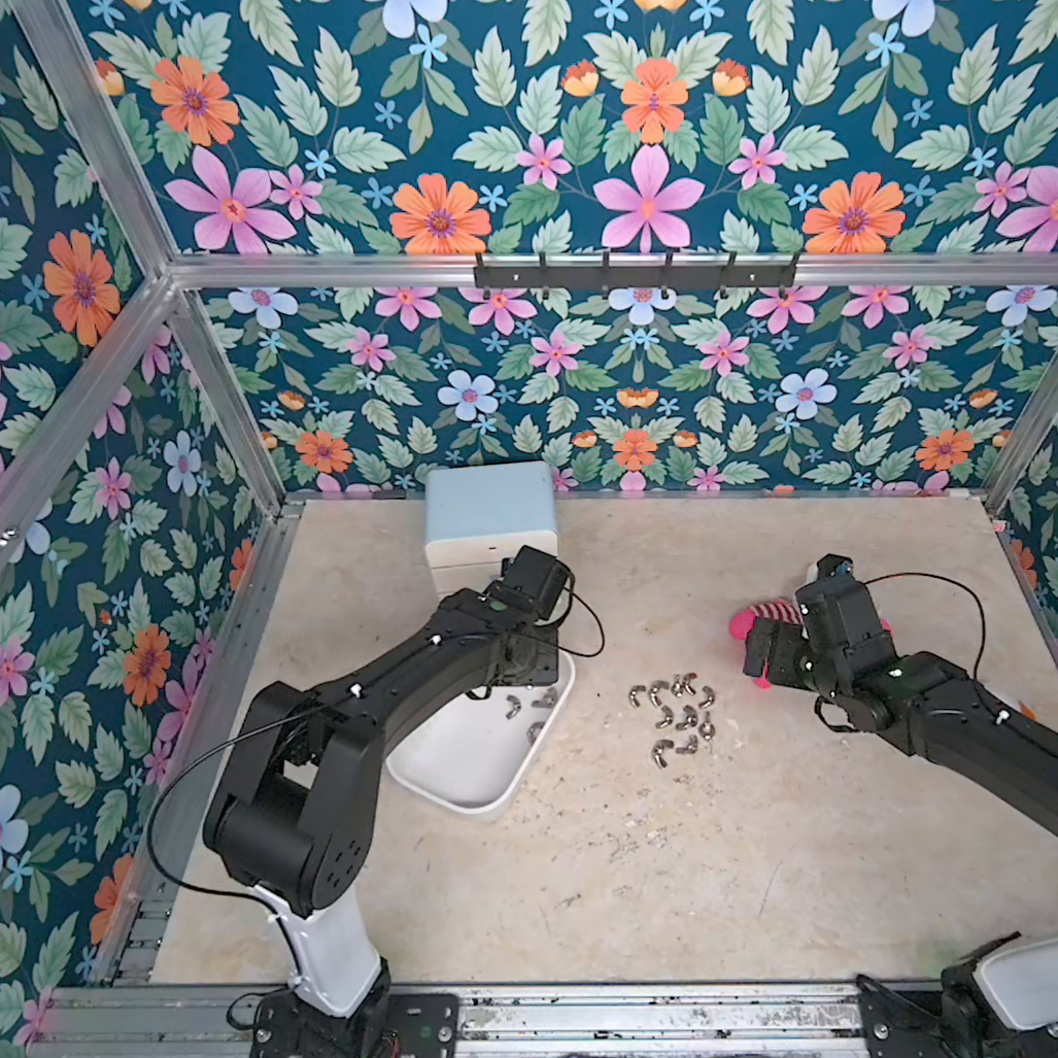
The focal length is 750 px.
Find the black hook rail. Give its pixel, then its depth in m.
(734, 273), 0.934 m
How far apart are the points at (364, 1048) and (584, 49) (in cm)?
98.0
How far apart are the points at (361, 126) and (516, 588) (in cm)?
54.6
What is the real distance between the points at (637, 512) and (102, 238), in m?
0.777
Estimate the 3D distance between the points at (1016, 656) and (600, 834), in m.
0.632
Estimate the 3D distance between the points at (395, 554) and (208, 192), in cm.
52.3
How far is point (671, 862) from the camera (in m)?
0.864
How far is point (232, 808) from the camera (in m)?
0.500
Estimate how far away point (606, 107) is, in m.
0.819
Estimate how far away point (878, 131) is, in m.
0.837
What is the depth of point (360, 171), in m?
0.864
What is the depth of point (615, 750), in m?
0.950
